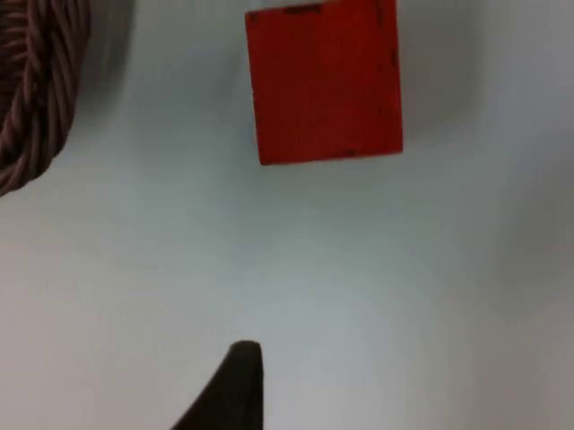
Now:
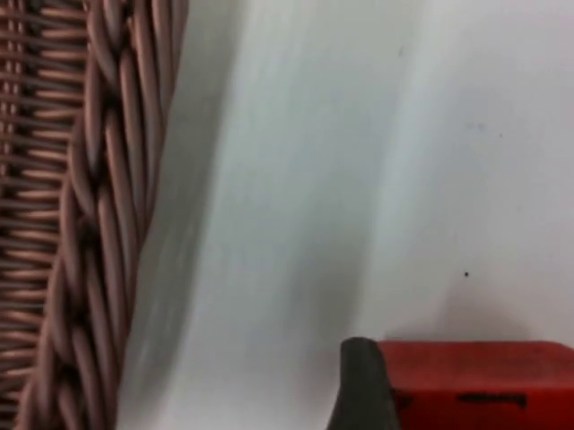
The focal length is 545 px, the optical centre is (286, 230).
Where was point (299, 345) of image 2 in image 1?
[218, 35]
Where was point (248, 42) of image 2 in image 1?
out of view
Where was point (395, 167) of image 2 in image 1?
out of view
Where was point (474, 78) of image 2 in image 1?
out of view
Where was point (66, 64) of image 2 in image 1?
out of view
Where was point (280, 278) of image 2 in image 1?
out of view
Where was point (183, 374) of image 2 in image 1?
[139, 62]
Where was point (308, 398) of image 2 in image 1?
[226, 72]
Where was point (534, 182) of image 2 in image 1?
out of view
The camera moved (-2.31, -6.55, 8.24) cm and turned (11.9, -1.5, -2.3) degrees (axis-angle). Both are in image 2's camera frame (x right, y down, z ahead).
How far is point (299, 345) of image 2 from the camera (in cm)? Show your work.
Match in image 1: (218, 35)
Lens distortion: small
With the camera's turn undone = (218, 35) rotated by (-11.9, 1.5, 2.3) degrees = (241, 154)
Parallax in y = 154 − 345 = -191 px
Pixels from centre = 154 − 230 = -76 px
Depth = (focal length × move down − pixels from centre × move ahead) ÷ parallax = (545 × (-6.55) − (-76) × 8.24) ÷ (-191) = (-3569.75 − (-626.24)) ÷ (-191) = -2943.51 ÷ (-191) = 15.4 cm
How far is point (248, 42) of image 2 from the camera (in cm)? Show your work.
Match in image 1: out of view, so can't triangulate
Estimated depth ≈ 16.1 cm
